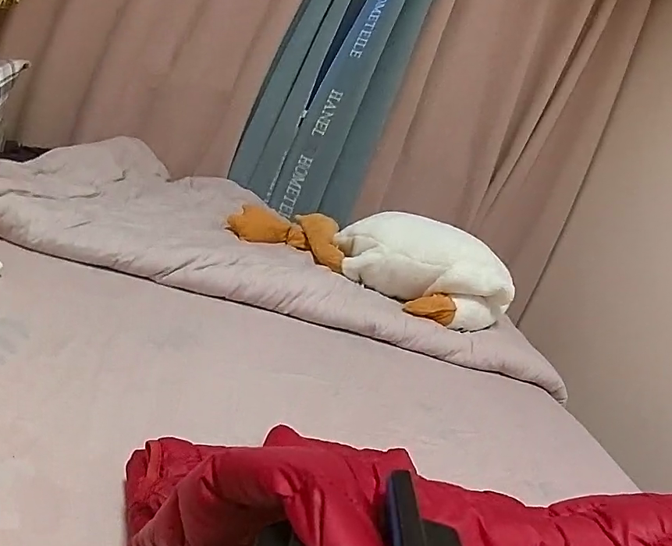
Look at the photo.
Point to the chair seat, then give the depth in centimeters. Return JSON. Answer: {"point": null, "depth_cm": null}
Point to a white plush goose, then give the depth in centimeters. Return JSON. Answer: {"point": [426, 261], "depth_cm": 114}
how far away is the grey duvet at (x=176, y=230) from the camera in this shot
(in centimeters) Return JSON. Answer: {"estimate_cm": 105}
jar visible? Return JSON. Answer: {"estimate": false}
